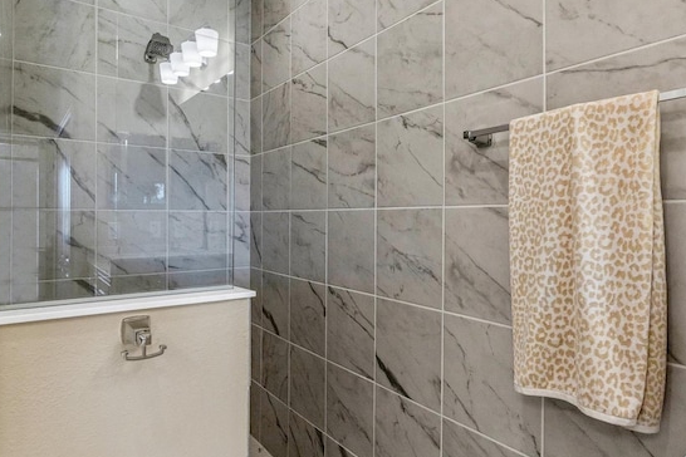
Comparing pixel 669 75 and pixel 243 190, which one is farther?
pixel 243 190

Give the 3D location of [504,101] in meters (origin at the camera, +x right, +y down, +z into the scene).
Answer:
(0.43, -0.34, 1.14)

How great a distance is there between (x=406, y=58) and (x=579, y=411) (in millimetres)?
1119

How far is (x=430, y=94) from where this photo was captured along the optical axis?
1336mm

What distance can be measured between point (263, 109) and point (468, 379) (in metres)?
1.70

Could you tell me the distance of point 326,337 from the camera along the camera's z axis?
5.92 ft

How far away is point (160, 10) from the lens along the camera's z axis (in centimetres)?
149

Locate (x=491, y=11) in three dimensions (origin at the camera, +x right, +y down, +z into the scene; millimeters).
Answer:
(404, -588, 1156)

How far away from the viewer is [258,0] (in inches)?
92.4

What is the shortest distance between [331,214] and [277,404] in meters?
1.06

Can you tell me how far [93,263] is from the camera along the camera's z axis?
135 cm

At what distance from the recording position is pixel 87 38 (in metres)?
1.38

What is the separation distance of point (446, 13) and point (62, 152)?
1232mm

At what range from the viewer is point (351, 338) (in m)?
1.67

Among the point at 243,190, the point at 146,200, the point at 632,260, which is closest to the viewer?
the point at 632,260

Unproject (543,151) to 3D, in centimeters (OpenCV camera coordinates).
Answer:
(45, -18, 97)

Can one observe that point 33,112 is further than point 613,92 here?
Yes

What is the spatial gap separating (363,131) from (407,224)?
1.35ft

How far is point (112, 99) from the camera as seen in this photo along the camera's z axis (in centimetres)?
142

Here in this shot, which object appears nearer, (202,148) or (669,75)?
(669,75)

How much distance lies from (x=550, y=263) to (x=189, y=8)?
1450 mm

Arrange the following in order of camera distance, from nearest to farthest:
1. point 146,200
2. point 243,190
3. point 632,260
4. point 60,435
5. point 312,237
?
point 632,260 → point 60,435 → point 146,200 → point 312,237 → point 243,190

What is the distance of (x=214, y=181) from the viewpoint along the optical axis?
157 centimetres
